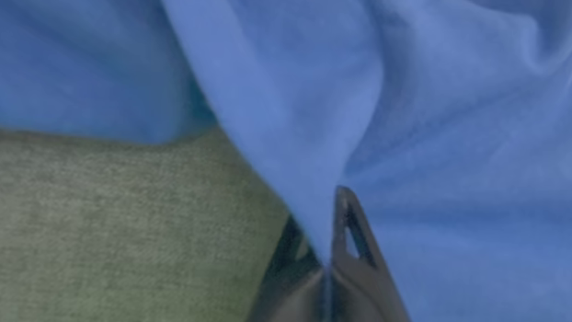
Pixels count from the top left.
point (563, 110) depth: 5.3 inches
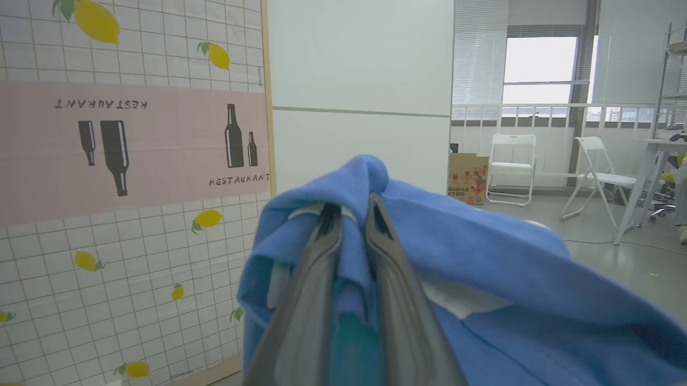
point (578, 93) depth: 126.1 inches
